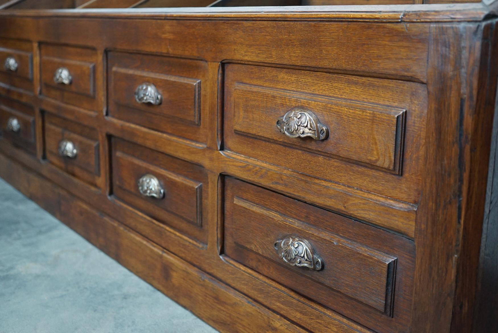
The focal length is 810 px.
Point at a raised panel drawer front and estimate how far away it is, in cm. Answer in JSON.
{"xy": [329, 125], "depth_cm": 125.2}
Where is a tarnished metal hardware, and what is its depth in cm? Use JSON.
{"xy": [302, 124], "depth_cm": 127.5}
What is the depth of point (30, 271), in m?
1.774
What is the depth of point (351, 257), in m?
1.255
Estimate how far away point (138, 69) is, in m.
1.670
